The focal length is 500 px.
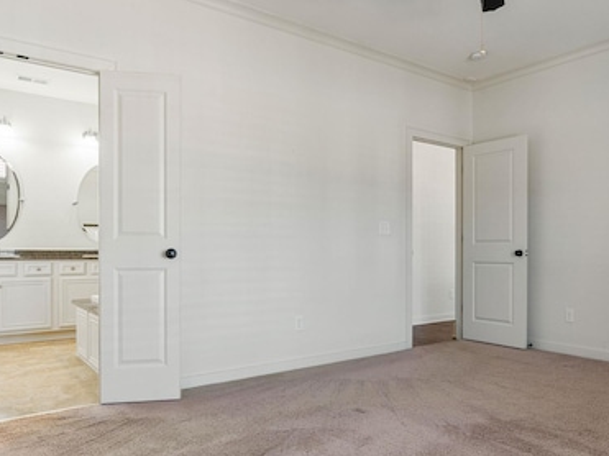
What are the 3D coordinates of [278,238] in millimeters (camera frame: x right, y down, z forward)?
(-188, 92, 4027)

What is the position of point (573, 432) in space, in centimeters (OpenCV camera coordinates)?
(143, 109, 240)

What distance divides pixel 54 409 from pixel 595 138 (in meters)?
4.64

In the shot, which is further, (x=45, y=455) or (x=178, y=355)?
(x=178, y=355)

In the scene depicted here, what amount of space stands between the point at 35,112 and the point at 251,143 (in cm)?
372

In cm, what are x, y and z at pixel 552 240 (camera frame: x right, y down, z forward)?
(239, 11, 449)

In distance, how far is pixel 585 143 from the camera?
4.26 metres

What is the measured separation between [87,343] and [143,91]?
2325 mm

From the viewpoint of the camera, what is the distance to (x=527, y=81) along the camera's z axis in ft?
15.7

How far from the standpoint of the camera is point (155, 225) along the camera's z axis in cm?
345

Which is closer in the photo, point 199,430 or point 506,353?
point 199,430

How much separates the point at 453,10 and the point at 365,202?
5.65 ft

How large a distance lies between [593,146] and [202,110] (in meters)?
3.33

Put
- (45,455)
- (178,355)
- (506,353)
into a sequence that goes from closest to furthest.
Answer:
(45,455)
(178,355)
(506,353)

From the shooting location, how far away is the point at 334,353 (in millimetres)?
4263

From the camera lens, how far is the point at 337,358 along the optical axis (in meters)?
4.27

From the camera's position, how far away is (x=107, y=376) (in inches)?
131

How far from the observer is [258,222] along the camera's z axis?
3946mm

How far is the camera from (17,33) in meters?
3.28

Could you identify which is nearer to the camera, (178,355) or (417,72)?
(178,355)

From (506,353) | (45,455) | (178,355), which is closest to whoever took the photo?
(45,455)

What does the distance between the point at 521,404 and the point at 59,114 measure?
6107mm

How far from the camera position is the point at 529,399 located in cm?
299
